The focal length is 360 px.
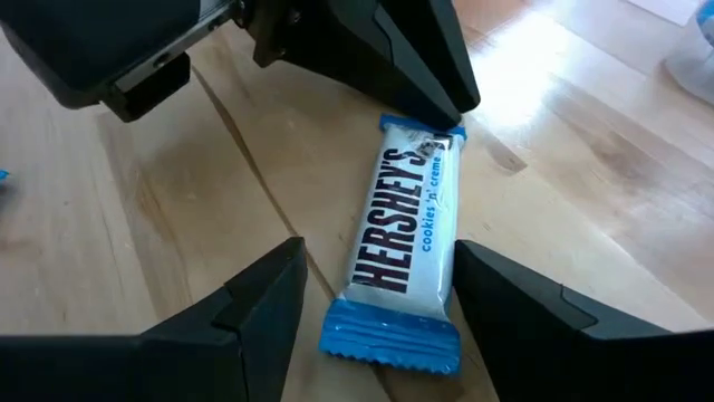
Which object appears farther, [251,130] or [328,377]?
[251,130]

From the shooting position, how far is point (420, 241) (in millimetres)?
103

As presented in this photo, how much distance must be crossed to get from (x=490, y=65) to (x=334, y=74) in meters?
0.070

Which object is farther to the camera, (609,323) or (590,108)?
(590,108)

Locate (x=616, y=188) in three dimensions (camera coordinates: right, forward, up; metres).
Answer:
(0.086, 0.118, 0.003)

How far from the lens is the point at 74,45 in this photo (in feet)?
0.281

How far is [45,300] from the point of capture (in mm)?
103

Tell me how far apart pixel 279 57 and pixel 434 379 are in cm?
12.1

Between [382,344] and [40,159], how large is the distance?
0.459 ft

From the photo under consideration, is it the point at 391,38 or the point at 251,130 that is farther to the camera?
the point at 251,130

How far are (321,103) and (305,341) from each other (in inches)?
3.67

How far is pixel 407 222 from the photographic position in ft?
0.351

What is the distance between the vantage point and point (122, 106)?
109 millimetres

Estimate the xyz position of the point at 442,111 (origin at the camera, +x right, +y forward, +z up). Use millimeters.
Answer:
(29, 122, 29)

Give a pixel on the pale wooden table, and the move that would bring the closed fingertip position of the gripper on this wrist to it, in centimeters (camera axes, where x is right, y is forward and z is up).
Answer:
[580,168], offset (6.6, 1.4, 2.9)

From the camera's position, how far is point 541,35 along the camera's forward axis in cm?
16.6

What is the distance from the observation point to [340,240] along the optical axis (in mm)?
115

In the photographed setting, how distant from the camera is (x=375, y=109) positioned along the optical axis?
14.6 centimetres
